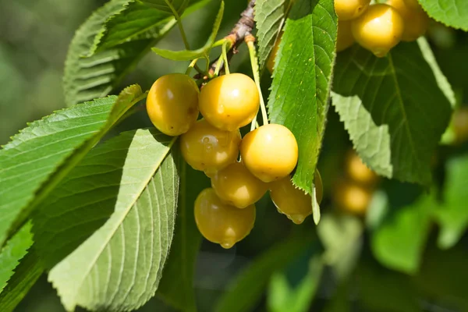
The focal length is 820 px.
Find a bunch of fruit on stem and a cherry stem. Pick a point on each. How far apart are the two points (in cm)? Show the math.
Bunch of fruit on stem: at (225, 151), depth ≈ 26.2 cm
Cherry stem: at (257, 75), depth ≈ 26.8 cm
Difference in the image plane ≈ 2.7 cm
Depth difference = 26.8 - 26.2 = 0.6 cm
Distance = √(difference in the image plane² + depth difference²) = √(2.7² + 0.6²) = 2.8 cm
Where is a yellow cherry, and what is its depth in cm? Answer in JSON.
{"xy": [173, 104], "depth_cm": 25.7}
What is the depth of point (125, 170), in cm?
26.6
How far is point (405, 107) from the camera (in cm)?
31.8
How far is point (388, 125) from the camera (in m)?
0.316
